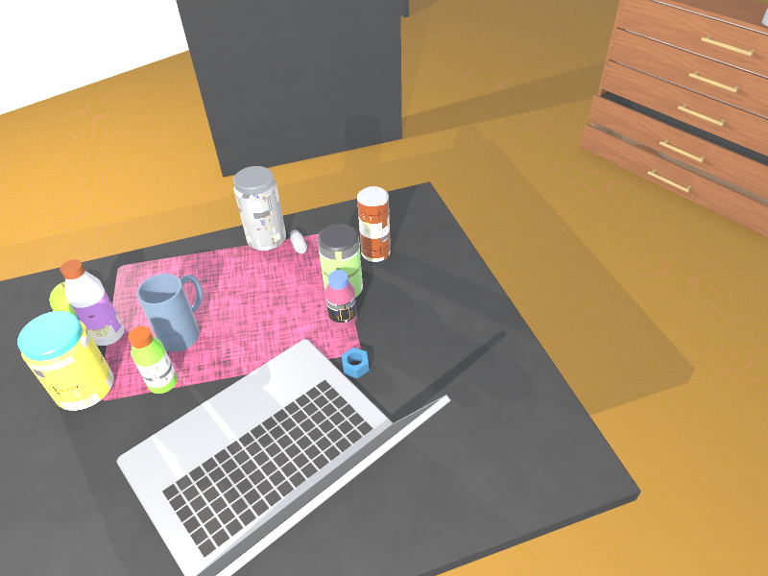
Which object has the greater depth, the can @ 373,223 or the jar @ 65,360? The can.
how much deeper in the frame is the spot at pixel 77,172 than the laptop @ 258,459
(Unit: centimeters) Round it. 168cm.
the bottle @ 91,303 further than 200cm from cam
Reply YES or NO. NO.
